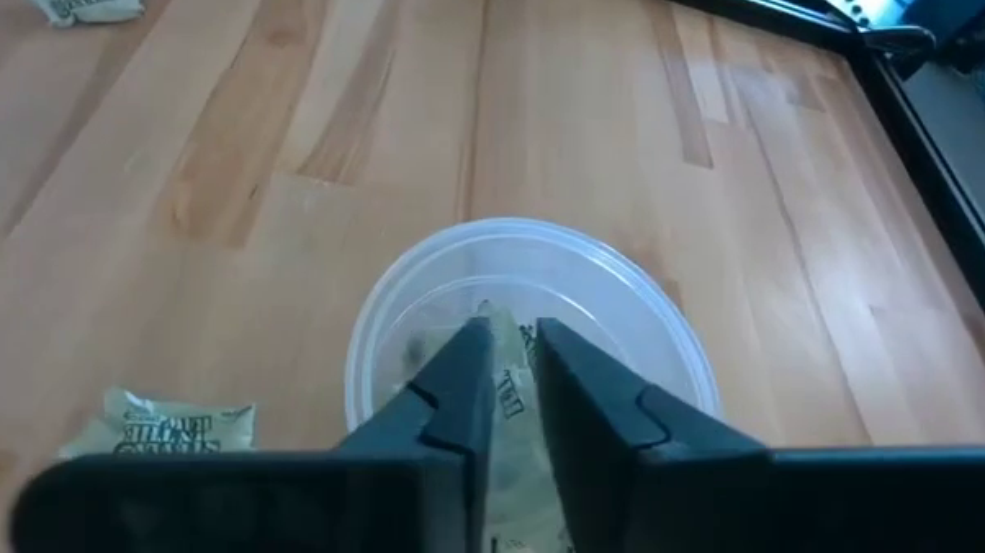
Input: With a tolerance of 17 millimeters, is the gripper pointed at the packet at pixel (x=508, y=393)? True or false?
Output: False
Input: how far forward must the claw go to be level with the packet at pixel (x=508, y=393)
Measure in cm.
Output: 2.9 centimeters.
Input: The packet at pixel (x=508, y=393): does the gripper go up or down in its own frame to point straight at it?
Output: Down.
